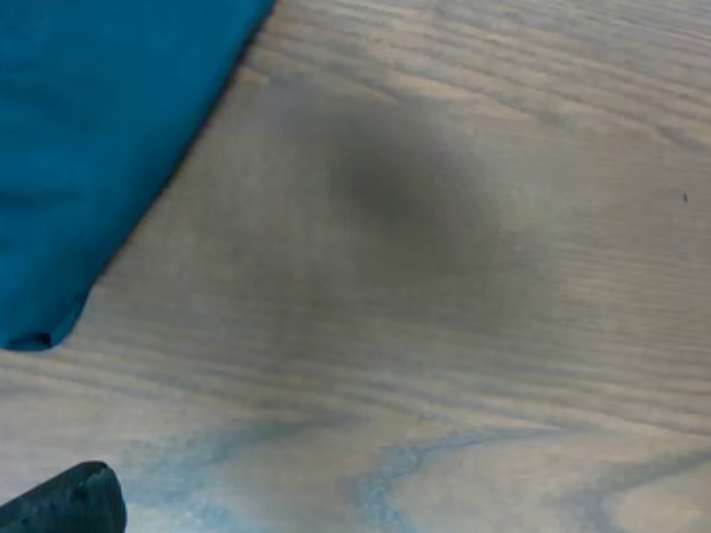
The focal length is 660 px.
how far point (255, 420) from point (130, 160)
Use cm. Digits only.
13.9
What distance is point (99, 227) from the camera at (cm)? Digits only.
31.9
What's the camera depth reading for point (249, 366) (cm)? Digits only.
32.9
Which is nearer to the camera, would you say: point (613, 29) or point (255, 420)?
point (255, 420)
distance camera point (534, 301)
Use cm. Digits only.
35.0
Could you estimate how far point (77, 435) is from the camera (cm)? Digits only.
31.3
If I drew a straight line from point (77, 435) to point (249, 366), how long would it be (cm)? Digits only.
8.0
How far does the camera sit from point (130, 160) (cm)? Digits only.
32.9
